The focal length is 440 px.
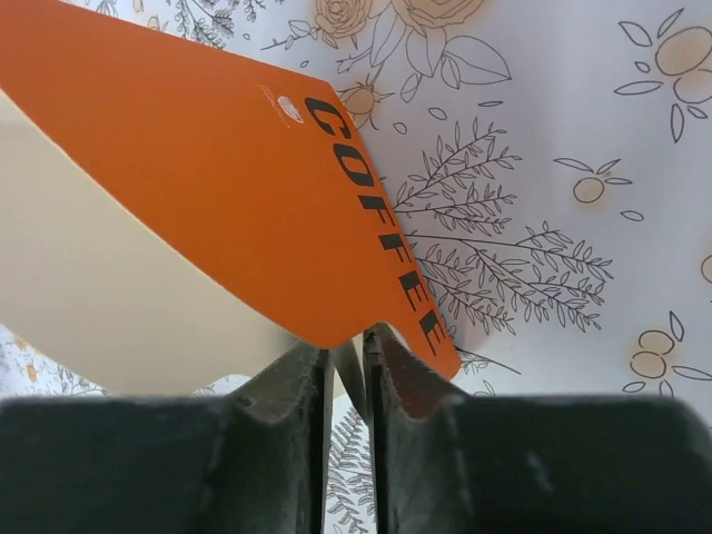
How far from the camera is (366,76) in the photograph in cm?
17.0

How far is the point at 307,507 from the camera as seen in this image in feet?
0.233

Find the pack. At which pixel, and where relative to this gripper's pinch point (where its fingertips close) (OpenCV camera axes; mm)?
(221,189), offset (-26, -34, -58)

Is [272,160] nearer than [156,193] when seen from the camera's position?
No

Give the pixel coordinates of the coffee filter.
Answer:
[348, 354]

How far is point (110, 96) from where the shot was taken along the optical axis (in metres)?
0.081

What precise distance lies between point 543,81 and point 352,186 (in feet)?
0.228

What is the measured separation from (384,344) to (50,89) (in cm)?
8.5

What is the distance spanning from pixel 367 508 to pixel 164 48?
0.701 feet

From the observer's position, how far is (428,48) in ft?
0.506

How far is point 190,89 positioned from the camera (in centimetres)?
10.1

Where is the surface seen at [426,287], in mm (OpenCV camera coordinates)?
(28, 7, 171)

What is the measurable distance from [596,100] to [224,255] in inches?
4.69

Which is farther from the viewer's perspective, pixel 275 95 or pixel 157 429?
pixel 275 95

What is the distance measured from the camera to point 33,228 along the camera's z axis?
0.096m

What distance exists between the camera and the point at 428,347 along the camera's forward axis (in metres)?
0.148

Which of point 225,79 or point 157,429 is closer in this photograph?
point 157,429

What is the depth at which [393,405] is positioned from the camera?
72mm

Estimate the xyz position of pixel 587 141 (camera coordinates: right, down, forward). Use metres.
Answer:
(0.072, -0.039, 0.134)
